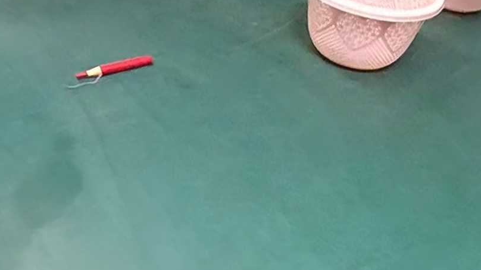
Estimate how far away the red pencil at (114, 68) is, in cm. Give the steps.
Edges: (75, 76), (152, 59)
True span across the line of sight ≈ 7.9 cm
Span in pixels = √((152 - 75)² + (76 - 59)²) = 79 px
Focal length ≈ 430 px
Depth = focal length · true span / span in pixels = 430 · 7.9 / 79 = 43.0 cm
